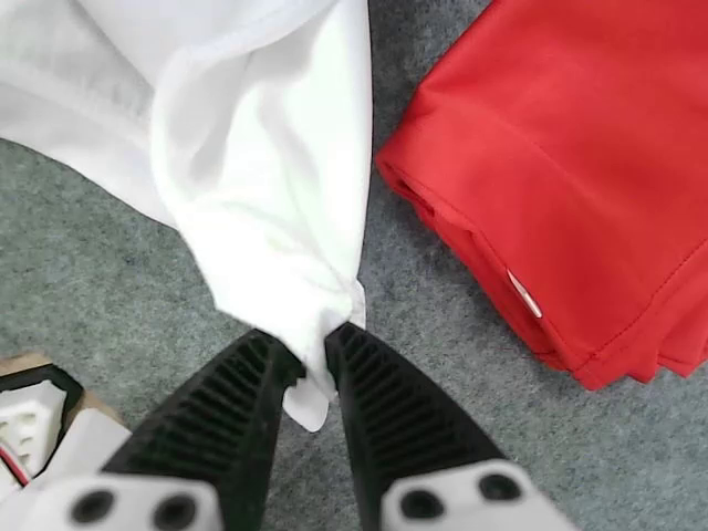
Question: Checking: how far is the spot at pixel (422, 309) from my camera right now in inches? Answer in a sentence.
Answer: The camera sees the spot at pixel (422, 309) at a depth of 8.6 inches.

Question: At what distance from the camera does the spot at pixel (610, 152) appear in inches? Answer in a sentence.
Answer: From the viewpoint of this photo, the spot at pixel (610, 152) is 7.7 inches away.

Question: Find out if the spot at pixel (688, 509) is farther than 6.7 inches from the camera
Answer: yes

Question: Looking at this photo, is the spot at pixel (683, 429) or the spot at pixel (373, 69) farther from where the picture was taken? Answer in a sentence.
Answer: Looking at the spot at pixel (683, 429) and the spot at pixel (373, 69), the one further back is the spot at pixel (683, 429).

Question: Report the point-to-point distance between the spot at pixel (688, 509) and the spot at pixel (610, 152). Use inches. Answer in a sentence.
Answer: Measured in 3D, the distance from the spot at pixel (688, 509) to the spot at pixel (610, 152) is 8.8 inches.

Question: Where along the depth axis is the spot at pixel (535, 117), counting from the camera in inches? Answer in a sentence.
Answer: The distance from the camera to the spot at pixel (535, 117) is 7.5 inches.

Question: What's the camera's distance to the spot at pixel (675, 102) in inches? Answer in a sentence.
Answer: From the look of it, the spot at pixel (675, 102) is 7.6 inches from the camera.

